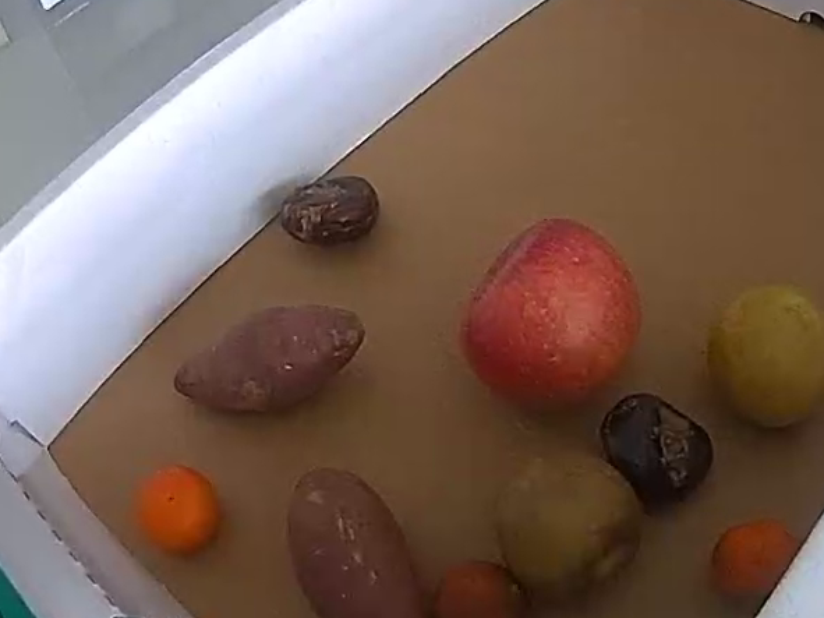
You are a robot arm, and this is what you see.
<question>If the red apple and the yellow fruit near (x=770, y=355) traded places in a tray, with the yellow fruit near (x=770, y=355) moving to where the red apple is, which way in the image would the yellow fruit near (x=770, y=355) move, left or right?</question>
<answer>left</answer>
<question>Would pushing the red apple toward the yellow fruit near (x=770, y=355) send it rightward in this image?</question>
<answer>yes</answer>
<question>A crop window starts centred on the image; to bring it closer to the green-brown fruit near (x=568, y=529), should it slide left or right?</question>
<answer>right</answer>
